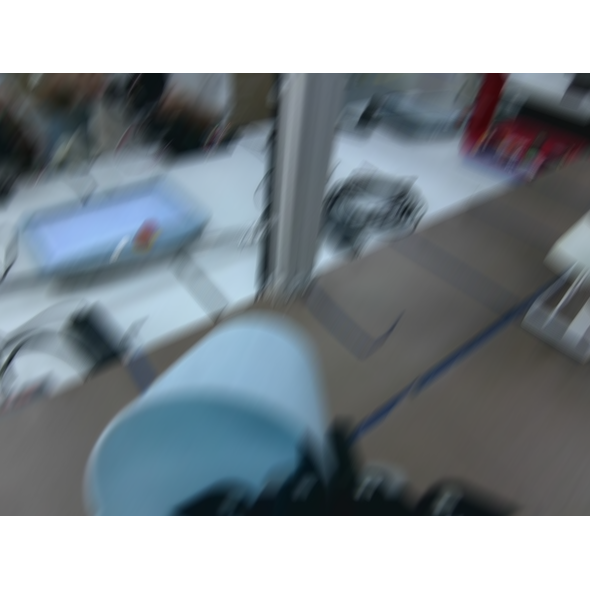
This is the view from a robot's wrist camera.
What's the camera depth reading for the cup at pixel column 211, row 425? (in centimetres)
17.9 centimetres

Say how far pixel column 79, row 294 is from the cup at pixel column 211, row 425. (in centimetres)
61.6 centimetres

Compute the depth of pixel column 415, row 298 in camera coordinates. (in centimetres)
64.3 centimetres

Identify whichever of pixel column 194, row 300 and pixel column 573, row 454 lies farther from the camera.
pixel column 194, row 300

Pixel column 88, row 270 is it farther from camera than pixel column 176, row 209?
no

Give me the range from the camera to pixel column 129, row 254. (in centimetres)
73.6 centimetres

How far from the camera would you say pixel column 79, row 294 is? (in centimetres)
70.1 centimetres

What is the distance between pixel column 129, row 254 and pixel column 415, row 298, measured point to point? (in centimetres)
48.1 centimetres

